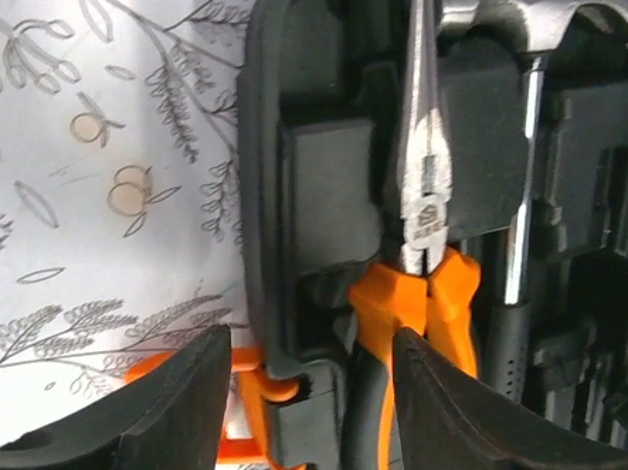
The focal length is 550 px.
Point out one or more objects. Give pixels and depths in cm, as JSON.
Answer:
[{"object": "orange-and-black-handled pliers", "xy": [420, 273], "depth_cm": 15.2}, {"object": "silver-headed hammer", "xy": [530, 133], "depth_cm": 16.1}, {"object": "orange latch", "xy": [257, 411], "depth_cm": 15.3}]

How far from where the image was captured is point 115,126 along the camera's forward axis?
0.14m

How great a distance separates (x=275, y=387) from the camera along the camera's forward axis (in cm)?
14.6

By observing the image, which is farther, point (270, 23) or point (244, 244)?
point (244, 244)

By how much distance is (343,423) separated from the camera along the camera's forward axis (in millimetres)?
158

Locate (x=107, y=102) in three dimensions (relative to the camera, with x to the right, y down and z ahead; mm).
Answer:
(-51, -32, 137)

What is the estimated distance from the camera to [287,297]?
0.14 meters

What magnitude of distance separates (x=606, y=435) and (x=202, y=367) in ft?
0.60

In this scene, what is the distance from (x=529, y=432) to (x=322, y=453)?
9.2cm

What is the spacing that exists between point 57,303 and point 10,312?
0.037 feet

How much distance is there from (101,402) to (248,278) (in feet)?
0.21

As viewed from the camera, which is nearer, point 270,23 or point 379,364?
point 270,23

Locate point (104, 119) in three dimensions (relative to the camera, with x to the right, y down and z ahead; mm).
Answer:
(-52, -28, 138)

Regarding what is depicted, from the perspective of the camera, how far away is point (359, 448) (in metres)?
0.16

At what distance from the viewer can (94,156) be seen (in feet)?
0.46

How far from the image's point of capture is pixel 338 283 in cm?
15.5

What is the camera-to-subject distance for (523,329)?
18.9 centimetres
